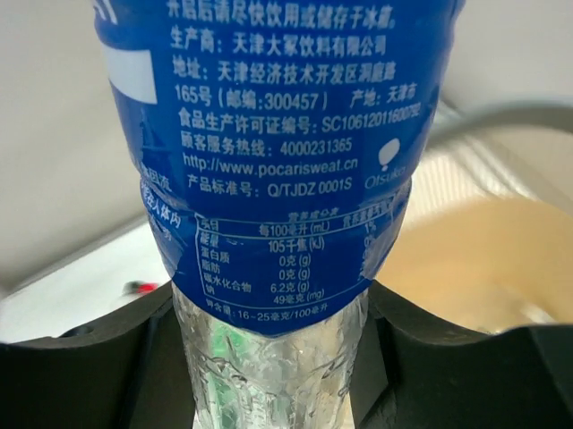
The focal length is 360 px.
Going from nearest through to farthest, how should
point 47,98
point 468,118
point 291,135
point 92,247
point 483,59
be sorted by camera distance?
point 291,135, point 468,118, point 483,59, point 47,98, point 92,247

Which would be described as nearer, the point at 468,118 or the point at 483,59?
the point at 468,118

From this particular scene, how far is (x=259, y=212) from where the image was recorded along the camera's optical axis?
0.064 metres

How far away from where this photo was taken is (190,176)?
0.063 m

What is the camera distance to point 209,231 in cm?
6.7

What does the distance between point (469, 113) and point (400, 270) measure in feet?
0.616

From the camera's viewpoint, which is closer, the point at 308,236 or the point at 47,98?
the point at 308,236

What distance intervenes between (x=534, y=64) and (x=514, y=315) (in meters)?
0.302

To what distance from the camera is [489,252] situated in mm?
359

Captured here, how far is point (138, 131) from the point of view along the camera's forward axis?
0.065 metres

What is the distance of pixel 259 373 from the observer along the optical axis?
0.081m

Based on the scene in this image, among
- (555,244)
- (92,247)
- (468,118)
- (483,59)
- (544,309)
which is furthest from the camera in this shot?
(92,247)

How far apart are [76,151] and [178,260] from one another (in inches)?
29.74

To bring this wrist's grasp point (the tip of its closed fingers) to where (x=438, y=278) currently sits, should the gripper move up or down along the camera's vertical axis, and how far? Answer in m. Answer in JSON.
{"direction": "down", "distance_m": 0.050}

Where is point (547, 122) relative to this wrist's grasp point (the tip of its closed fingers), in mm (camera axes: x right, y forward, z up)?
(181, 88, 83)

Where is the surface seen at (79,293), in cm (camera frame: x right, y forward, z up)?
(-47.3, 79.3, -17.3)

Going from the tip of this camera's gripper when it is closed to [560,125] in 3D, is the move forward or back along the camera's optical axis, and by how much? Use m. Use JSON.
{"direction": "forward", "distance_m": 0.084}

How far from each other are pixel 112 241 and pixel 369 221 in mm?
887

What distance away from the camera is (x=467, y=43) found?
1.783 feet

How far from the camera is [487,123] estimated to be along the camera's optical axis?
25.0 cm

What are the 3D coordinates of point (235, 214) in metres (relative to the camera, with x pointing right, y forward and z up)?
(-0.009, 0.064, 0.001)

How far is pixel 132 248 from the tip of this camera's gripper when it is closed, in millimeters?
736

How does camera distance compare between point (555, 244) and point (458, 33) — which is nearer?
point (555, 244)

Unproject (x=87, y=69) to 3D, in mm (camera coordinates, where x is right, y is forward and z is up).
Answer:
(-336, 585, 248)

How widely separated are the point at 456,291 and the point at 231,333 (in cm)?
38.5

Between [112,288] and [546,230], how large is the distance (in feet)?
2.522

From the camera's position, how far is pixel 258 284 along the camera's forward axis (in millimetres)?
70
